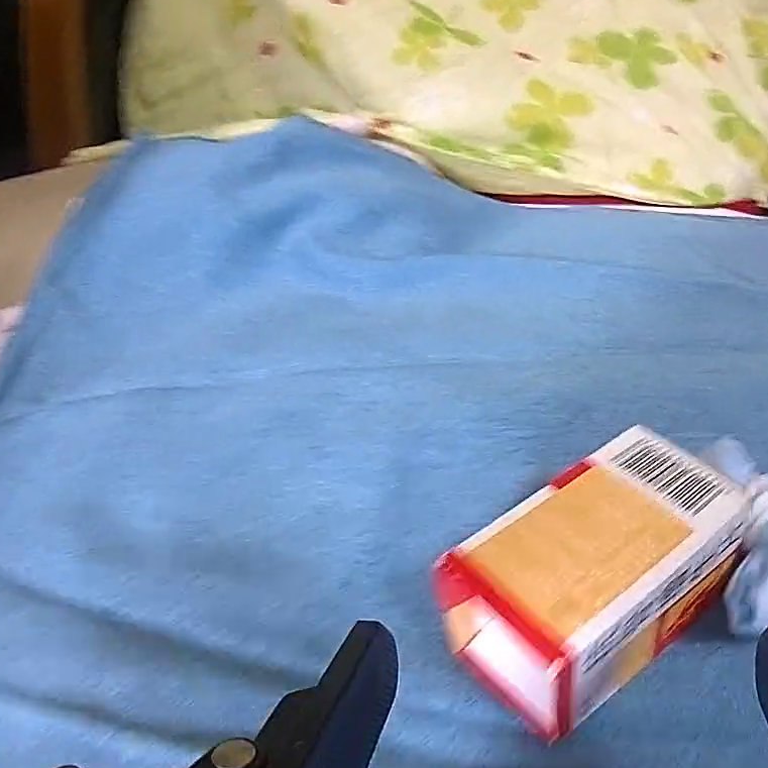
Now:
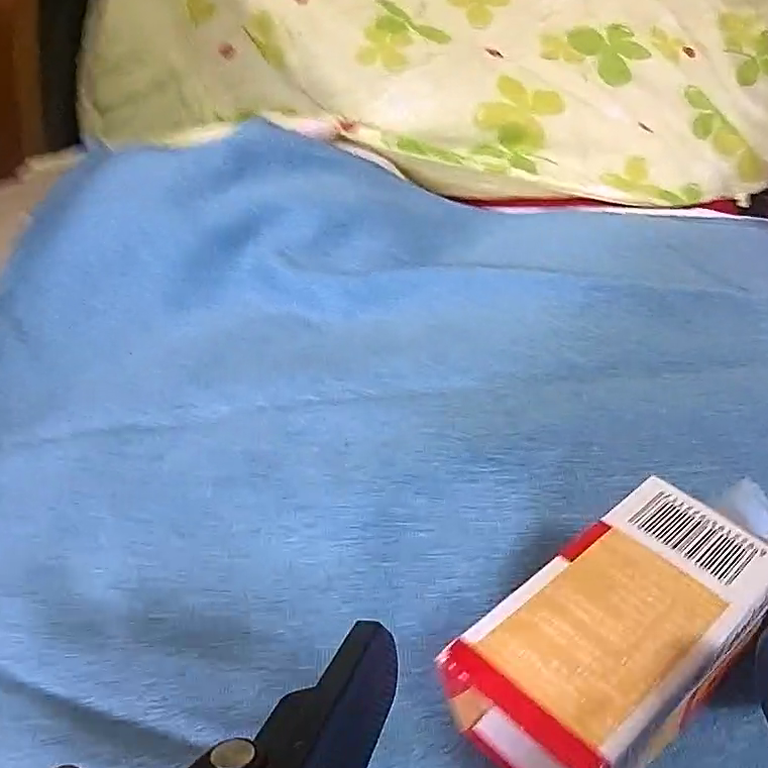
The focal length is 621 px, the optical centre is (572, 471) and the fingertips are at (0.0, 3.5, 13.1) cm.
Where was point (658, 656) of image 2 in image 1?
[628, 568]
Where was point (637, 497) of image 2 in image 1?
[620, 441]
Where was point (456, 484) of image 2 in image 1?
[470, 439]
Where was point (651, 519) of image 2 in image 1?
[631, 459]
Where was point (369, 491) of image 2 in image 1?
[391, 443]
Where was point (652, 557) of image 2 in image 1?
[629, 489]
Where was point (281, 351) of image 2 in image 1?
[315, 325]
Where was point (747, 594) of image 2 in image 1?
[712, 524]
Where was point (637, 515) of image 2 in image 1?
[618, 455]
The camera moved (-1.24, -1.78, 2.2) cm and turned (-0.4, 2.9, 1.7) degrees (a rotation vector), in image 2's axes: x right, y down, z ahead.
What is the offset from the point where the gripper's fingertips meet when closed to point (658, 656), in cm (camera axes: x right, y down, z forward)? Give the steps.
Match in image 1: (628, 568)
Lens distortion: small
With the camera's turn undone = (628, 568) rotated by (0.4, -2.9, -1.7) degrees = (599, 562)
Shift in y = 562 - 656 = -94 px
Pixels from centre = 562 - 471 = 91 px
Depth = (focal length · move down - pixels from centre · move ahead) / shift = (621 · (-1.78) - 91 · 2.2) / (-94) = (-1105.38 - 200.2) / (-94) = -1305.58 / (-94) = 13.9 cm
Right of the camera ≈ 2.0 cm
Down from the camera ≈ 4.3 cm
From the fingertips = (right, down, depth) - fingertips = (2.0, 4.3, 13.9) - (0.0, 3.5, 13.1) = (2.0, 0.8, 0.8) cm
Between the fingers? maybe
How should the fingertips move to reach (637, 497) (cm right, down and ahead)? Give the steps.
Match in image 1: (620, 441)
Lens distortion: small
With the camera's turn undone = (620, 441) rotated by (0.4, -2.9, -1.7) degrees = (588, 436)
Shift in y = 436 - 497 = -61 px
Pixels from centre = 436 - 471 = -35 px
Depth = (focal length · move down - pixels from centre · move ahead) / shift = (621 · (-1.78) - (-35) · 2.2) / (-61) = (-1105.38 - (-77)) / (-61) = -1028.38 / (-61) = 16.9 cm
Right of the camera = (x - centre x) · depth / focal length = (637 - 572) · 16.9 / 621 = 1.8 cm
Down from the camera = (y - centre y) · depth / focal length = (497 - 471) · 16.9 / 621 = 0.7 cm
From the fingertips = (right, down, depth) - fingertips = (1.8, 0.7, 16.9) - (0.0, 3.5, 13.1) = (1.8, -2.8, 3.8) cm
Between the fingers? no
